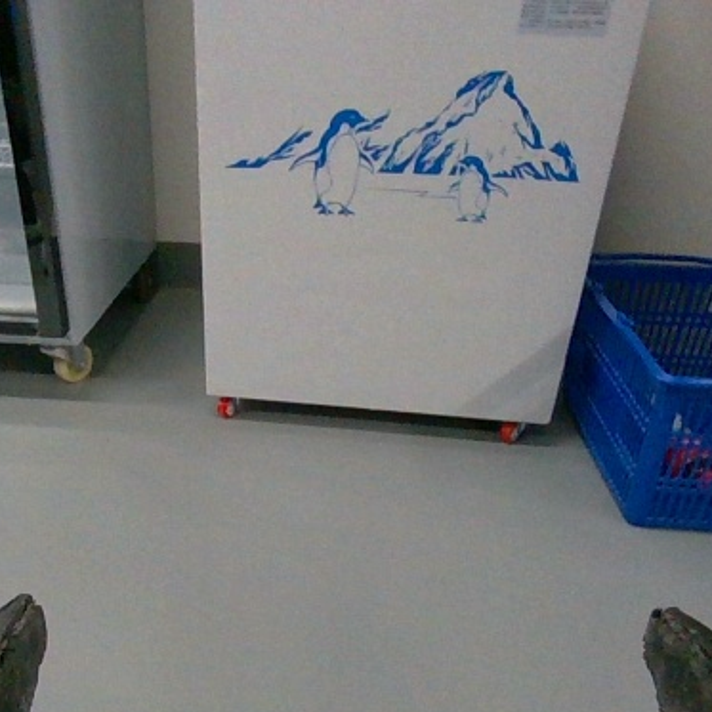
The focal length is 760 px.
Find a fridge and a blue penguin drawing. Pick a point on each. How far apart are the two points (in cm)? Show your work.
Fridge: pixel (403, 157), depth ≈ 92.3 cm
Blue penguin drawing: pixel (472, 189), depth ≈ 93.4 cm
Gap in the image plane ≈ 9.3 cm
Depth gap = 93.4 - 92.3 = 1.1 cm
Distance = √(gap in the image plane² + depth gap²) = √(9.3² + 1.1²) = 9.4 cm
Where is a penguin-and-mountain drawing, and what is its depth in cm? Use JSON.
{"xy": [485, 142], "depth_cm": 90.2}
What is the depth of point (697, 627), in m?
0.091
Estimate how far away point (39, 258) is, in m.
1.045
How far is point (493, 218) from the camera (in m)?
0.950
